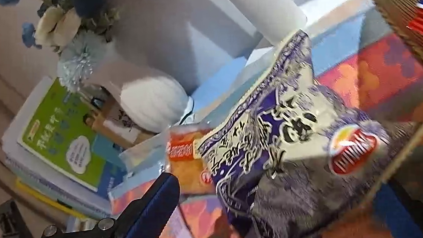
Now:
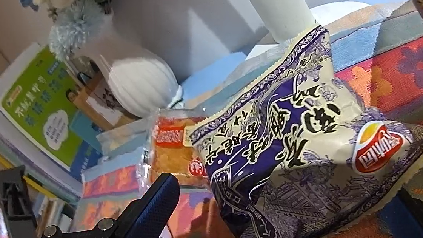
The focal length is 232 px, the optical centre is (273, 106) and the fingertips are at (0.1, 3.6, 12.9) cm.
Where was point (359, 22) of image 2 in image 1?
[344, 16]
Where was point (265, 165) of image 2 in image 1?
[256, 174]
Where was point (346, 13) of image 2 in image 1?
[333, 7]
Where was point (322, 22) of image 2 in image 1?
[311, 19]
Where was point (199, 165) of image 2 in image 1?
[209, 174]
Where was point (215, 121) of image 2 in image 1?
[218, 133]
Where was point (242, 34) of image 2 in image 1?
[241, 39]
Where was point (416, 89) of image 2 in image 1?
[403, 79]
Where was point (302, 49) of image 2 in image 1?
[286, 56]
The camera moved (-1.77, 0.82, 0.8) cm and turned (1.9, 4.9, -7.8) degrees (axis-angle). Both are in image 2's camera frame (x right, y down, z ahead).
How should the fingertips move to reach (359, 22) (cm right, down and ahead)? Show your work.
Match in image 1: (344, 16)
Lens distortion: large, but it mostly cancels out here
With the camera's turn undone = (344, 16) rotated by (-1.9, -4.9, 7.8) degrees = (333, 35)
Shift in x = 333 − 359 = -26 px
Pixels from centre = 333 − 273 = 60 px
Depth = (focal length × move right − pixels from centre × move ahead) ÷ shift = (232 × (-1.77) − 60 × 0.8) ÷ (-26) = (-410.64 − 48) ÷ (-26) = -458.64 ÷ (-26) = 17.6 cm
Right of the camera ≈ 7.2 cm
Down from the camera ≈ -7.0 cm
Offset = (right, down, depth) − fingertips = (7.2, -7.0, 17.6) − (0.1, 3.6, 12.9) = (7.1, -10.6, 4.7) cm
Between the fingers? no
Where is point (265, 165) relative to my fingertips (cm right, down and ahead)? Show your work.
Match in image 1: (256, 174)
Lens distortion: small
With the camera's turn undone = (256, 174) rotated by (-1.9, -4.9, 7.8) degrees = (226, 179)
Shift in x = 226 − 265 = -39 px
Pixels from centre = 226 − 273 = -47 px
Depth = (focal length × move right − pixels from centre × move ahead) ÷ shift = (232 × (-1.77) − (-47) × 0.8) ÷ (-39) = (-410.64 − (-37.6)) ÷ (-39) = -373.04 ÷ (-39) = 9.6 cm
Right of the camera = (x − centre x) × depth ÷ focal length = (265 − 273) × 9.6 ÷ 232 = -0.3 cm
Down from the camera = (y − centre y) × depth ÷ focal length = (165 − 106) × 9.6 ÷ 232 = 2.4 cm
Offset = (right, down, depth) − fingertips = (-0.3, 2.4, 9.6) − (0.1, 3.6, 12.9) = (-0.4, -1.2, -3.3) cm
Between the fingers? no
